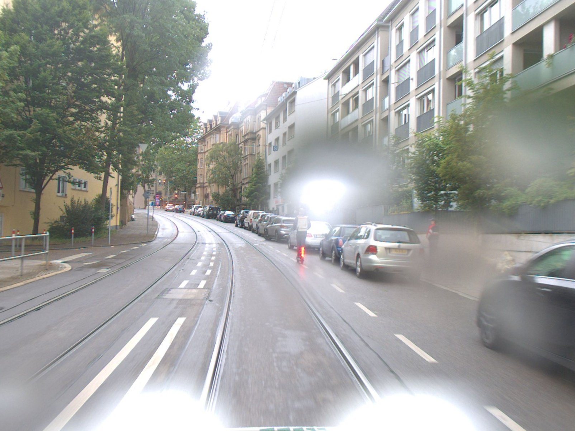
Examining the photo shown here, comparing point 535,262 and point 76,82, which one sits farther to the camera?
point 76,82

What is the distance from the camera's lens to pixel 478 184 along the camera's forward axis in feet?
65.9

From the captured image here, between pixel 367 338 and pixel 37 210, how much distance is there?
1171 inches

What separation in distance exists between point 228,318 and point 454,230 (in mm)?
16273

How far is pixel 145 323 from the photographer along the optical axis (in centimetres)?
824

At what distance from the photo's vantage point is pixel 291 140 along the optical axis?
224 feet

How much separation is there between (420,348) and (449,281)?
8.99 meters

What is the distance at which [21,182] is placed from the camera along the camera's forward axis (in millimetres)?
34121

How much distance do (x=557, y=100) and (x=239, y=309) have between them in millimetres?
17766

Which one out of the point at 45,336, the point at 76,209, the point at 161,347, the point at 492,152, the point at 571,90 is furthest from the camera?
the point at 76,209

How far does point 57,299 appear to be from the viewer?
10.5 metres

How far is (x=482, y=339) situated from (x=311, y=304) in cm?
337

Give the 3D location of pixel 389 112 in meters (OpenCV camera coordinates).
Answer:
(7.30, -6.97, 41.56)

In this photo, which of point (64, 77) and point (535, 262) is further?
point (64, 77)

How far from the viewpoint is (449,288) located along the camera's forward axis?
1433cm

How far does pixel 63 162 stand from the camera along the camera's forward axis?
104 ft

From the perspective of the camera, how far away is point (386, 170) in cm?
3563

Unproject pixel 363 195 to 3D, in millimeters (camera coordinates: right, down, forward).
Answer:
(4534, -1113, 34545)

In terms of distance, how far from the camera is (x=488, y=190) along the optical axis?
770 inches

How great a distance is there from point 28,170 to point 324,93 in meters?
41.3

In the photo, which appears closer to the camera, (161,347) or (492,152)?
(161,347)

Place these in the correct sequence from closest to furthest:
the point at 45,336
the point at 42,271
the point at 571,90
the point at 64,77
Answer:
the point at 45,336, the point at 42,271, the point at 571,90, the point at 64,77

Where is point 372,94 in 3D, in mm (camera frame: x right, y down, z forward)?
(6765, -9227, 46487)
